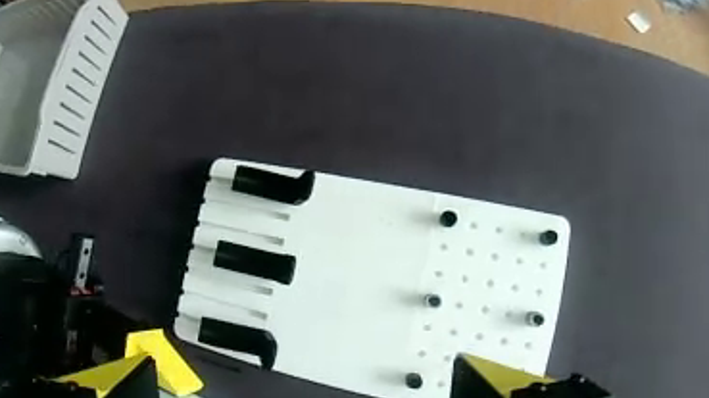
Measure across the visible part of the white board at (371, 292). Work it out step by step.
Actual span ≈ 15.7 cm
Edge pixels: (353, 390), (391, 186)
Span in pixels = sqrt((391 - 353)^2 + (390 - 186)^2) = 208 px
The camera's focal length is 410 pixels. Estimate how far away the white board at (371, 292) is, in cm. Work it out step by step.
Depth = focal length * actual span / span in pixels = 410 * 15.7 / 208 = 30.9 cm
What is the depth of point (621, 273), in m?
0.258
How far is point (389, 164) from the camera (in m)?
0.317
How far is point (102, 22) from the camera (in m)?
0.374
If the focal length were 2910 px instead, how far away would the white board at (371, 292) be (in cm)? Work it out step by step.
Depth = focal length * actual span / span in pixels = 2910 * 15.7 / 208 = 219.6 cm
